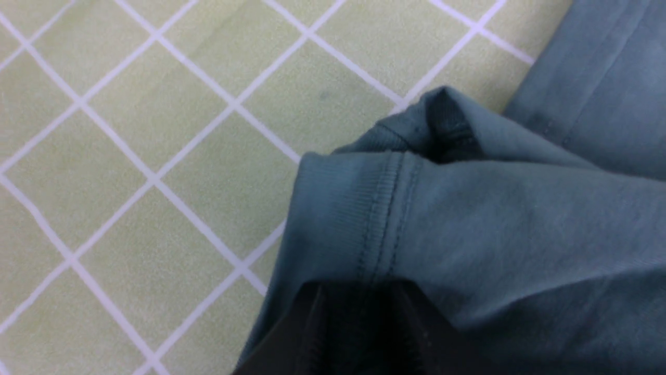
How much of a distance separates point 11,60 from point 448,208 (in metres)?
0.19

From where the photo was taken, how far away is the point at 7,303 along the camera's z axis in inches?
6.32

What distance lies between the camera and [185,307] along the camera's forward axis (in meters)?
0.15

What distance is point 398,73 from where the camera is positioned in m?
0.16

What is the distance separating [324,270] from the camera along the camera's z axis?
0.364ft

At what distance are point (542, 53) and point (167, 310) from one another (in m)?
0.15

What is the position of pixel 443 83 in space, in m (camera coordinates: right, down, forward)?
(0.034, -0.038, 0.159)

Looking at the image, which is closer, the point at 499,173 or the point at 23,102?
the point at 499,173

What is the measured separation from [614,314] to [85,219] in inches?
6.59

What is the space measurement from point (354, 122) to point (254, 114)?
37 millimetres

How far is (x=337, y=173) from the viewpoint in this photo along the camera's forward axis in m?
0.11

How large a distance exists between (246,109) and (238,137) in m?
0.01

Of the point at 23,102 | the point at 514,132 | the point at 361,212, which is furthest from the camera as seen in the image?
the point at 23,102

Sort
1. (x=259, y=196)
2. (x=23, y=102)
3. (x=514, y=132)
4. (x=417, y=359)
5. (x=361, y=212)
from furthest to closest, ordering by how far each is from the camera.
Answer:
(x=23, y=102) → (x=259, y=196) → (x=514, y=132) → (x=361, y=212) → (x=417, y=359)

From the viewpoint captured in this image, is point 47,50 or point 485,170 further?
point 47,50

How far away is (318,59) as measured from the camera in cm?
17.1

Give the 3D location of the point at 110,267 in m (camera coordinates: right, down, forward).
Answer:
(-0.078, 0.024, 0.158)

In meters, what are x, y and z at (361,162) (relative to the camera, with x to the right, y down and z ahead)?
(0.004, -0.008, 0.108)

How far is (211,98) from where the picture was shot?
6.82 inches

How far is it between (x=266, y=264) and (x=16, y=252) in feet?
0.30

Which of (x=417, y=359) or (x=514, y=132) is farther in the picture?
(x=514, y=132)

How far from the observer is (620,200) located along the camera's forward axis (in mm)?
112

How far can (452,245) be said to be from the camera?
0.11m
